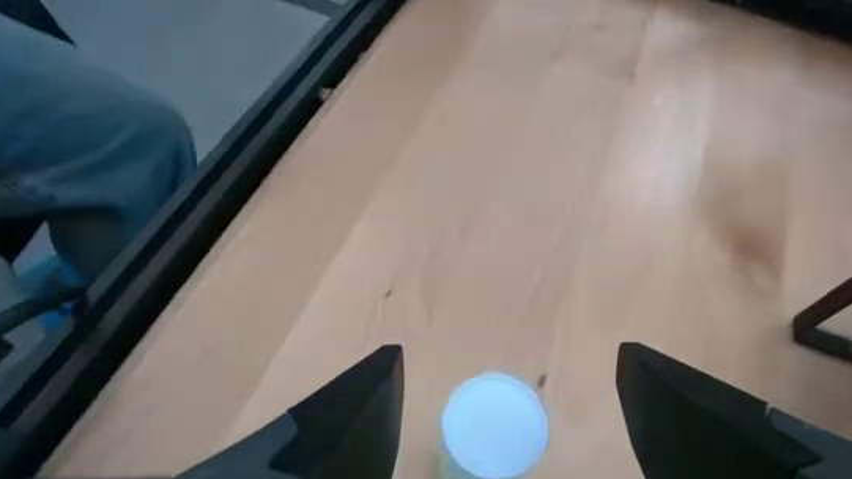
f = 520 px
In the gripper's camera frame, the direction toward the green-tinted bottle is down.
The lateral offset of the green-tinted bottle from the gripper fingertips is 0.5cm left.
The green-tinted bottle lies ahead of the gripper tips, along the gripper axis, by 0.8cm.
